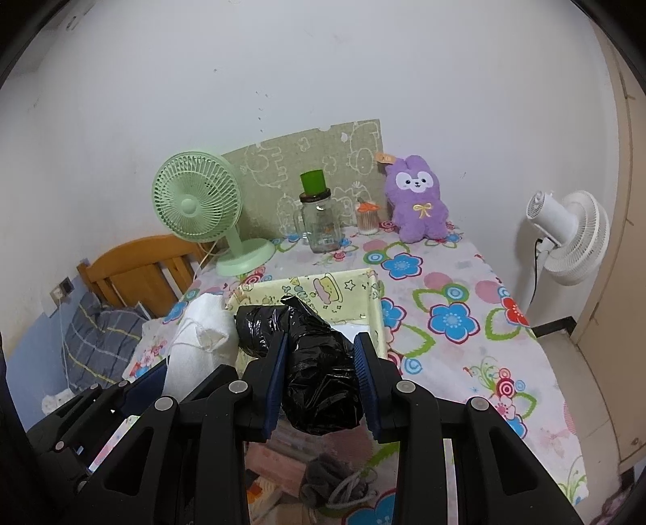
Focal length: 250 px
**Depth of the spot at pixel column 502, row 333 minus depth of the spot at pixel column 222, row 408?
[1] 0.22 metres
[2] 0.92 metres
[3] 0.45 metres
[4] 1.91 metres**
[1]

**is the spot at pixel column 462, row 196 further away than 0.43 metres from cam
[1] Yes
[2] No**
[1]

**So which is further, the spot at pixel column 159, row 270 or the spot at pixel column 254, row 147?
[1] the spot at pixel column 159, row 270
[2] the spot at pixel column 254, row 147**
[1]

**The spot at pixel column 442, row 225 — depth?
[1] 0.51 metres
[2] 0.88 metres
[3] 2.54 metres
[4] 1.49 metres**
[1]

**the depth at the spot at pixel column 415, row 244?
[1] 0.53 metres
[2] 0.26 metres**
[1]

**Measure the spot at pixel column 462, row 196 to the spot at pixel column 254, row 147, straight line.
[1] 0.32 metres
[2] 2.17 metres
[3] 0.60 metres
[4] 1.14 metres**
[3]

